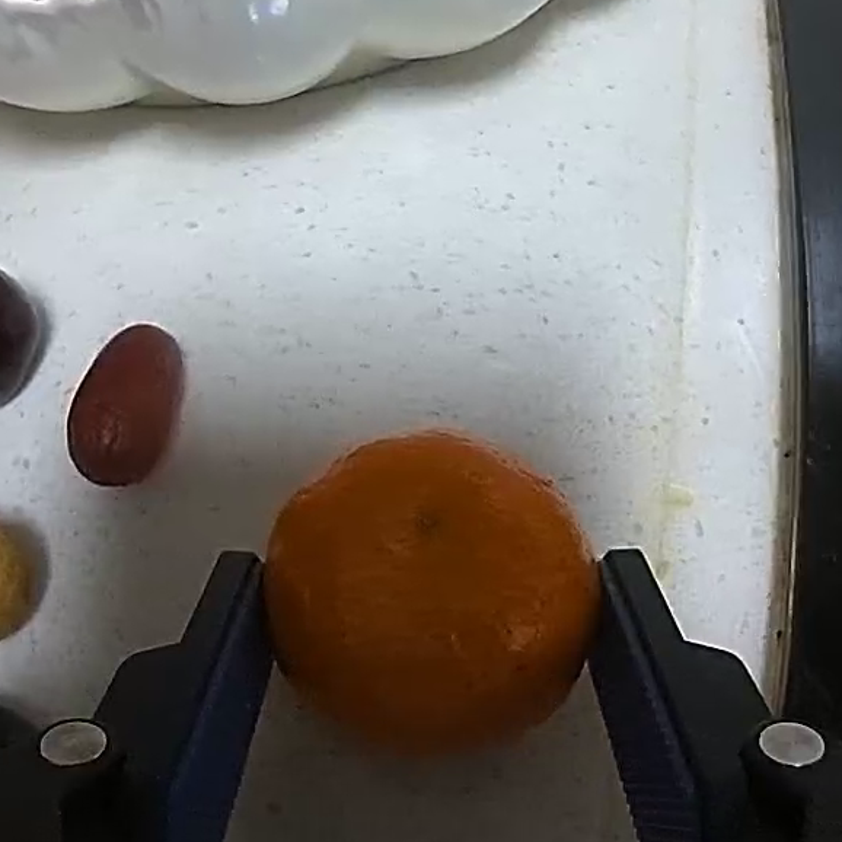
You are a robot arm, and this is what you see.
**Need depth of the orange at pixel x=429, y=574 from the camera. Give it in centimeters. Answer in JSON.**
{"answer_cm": 10.1}

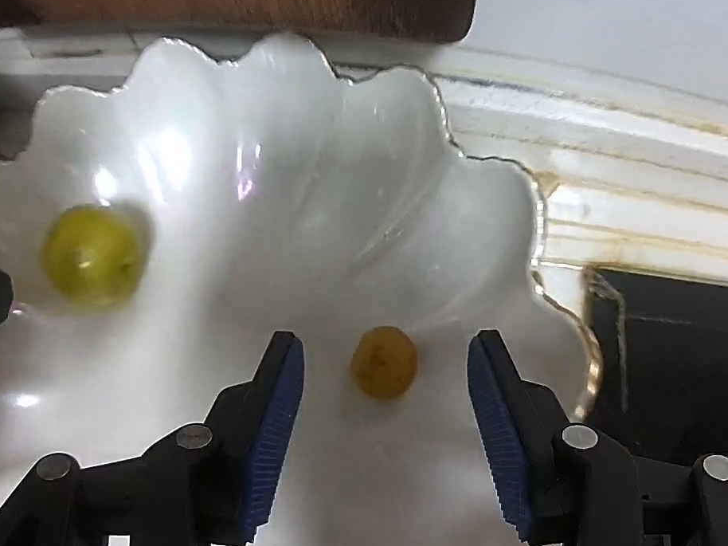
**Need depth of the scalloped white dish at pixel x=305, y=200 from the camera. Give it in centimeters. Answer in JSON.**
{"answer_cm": 22.6}

